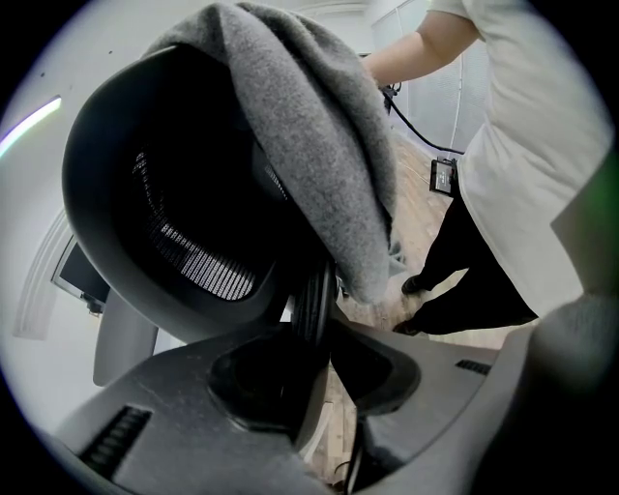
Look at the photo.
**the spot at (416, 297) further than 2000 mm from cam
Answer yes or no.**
no

